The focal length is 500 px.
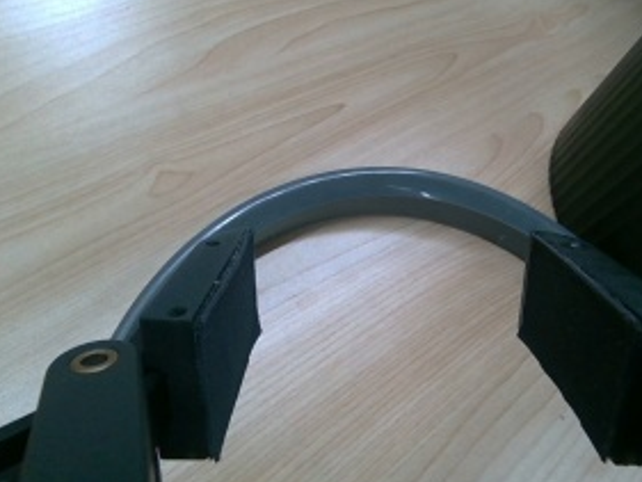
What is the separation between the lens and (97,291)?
19.1cm

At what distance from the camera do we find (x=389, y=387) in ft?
0.65

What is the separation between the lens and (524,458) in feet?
0.65

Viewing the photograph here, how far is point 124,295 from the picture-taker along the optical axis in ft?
0.63

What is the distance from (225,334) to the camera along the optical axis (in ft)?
0.27

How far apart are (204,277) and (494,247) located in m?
0.20

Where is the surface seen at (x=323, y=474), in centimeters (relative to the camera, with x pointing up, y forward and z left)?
(-8.4, 17.9, -0.1)

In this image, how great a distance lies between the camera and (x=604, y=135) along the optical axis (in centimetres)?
24.2

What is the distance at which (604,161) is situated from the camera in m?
0.24

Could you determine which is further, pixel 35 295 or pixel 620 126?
pixel 620 126

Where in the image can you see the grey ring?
[366,193]

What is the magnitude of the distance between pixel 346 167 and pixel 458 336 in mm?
97

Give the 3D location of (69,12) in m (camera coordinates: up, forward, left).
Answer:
(0.114, 0.251, 0.125)

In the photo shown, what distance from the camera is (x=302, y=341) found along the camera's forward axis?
0.20m

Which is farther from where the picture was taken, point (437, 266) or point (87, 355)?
point (437, 266)

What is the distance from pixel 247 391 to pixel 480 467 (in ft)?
0.32

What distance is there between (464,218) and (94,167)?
16.8 centimetres
